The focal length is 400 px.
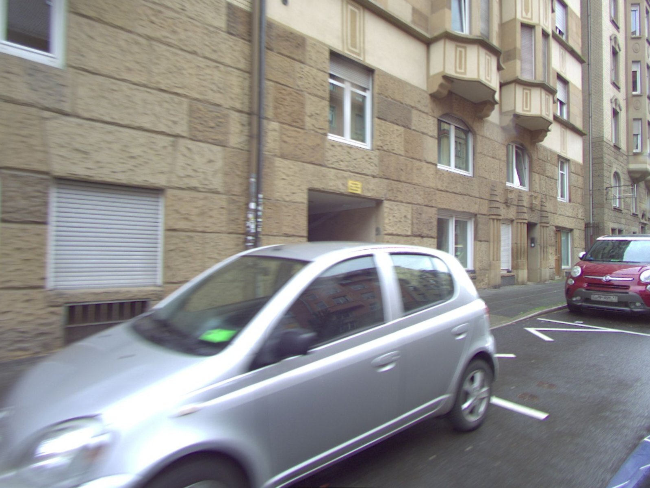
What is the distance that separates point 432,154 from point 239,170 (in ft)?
18.2

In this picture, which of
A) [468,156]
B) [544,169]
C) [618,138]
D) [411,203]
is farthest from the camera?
[618,138]

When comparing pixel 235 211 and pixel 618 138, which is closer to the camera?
pixel 235 211

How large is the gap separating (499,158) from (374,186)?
5868mm

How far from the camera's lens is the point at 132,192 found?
5.90 metres

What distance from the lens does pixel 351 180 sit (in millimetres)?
8483

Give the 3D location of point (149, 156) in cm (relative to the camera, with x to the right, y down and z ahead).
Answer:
(-255, -122, 590)

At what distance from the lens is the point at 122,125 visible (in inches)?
223

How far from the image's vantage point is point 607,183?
64.5 ft

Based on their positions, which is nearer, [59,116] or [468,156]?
[59,116]

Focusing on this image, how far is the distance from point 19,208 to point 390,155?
273 inches

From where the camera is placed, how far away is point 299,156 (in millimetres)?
7639

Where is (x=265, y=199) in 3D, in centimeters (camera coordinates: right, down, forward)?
(-106, -76, 715)

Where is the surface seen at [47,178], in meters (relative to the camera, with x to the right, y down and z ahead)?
(-3.48, -0.79, 5.13)

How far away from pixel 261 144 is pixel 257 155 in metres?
0.21

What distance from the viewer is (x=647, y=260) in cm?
783

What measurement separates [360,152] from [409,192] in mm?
1820

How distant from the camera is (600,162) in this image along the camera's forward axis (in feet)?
65.2

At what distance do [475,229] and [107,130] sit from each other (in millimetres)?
9814

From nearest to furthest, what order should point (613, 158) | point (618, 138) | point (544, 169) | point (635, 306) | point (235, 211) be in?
point (235, 211)
point (635, 306)
point (544, 169)
point (613, 158)
point (618, 138)

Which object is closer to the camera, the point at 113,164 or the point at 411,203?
the point at 113,164

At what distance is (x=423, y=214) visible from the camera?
10063 mm

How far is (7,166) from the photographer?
4882 mm
